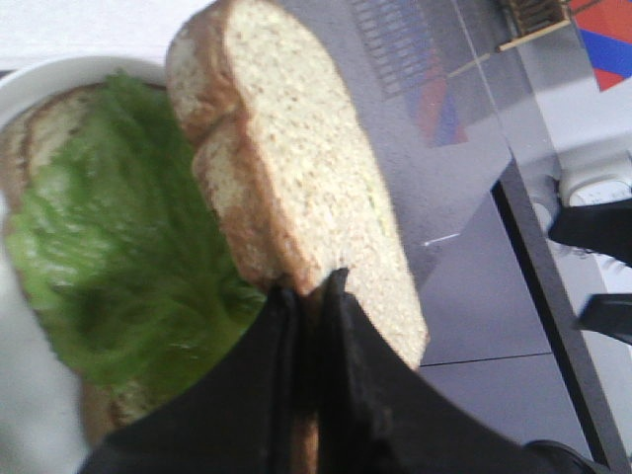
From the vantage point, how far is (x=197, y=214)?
0.618 feet

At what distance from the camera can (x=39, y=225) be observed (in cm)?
15.7

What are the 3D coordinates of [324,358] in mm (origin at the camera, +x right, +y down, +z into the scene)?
(2, 31, 106)

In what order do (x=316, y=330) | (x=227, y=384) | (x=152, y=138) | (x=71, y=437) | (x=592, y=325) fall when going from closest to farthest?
(x=227, y=384)
(x=316, y=330)
(x=71, y=437)
(x=152, y=138)
(x=592, y=325)

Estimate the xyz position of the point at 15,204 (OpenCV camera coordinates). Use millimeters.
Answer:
(-99, -3, 160)

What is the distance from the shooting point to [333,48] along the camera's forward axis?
41.0 cm

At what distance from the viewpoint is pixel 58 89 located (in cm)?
18.1

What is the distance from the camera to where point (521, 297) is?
3.336ft

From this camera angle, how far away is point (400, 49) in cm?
55.2

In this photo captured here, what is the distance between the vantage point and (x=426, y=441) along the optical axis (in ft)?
0.201

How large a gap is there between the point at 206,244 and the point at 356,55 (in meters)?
0.313

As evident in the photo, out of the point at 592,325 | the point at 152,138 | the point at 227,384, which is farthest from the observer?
the point at 592,325

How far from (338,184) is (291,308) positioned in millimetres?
46

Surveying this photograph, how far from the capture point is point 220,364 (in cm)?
8.3

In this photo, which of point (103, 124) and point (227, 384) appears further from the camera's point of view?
point (103, 124)

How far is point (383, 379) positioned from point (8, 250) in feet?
0.450

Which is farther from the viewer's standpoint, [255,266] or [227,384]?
[255,266]

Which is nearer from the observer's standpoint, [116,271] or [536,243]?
[116,271]

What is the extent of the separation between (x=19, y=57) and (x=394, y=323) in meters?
0.168

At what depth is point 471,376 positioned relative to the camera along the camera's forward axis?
3.598ft

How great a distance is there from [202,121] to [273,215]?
0.103ft

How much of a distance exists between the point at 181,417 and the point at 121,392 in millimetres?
112

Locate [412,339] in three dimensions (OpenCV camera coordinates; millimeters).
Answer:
(33, 43, 169)
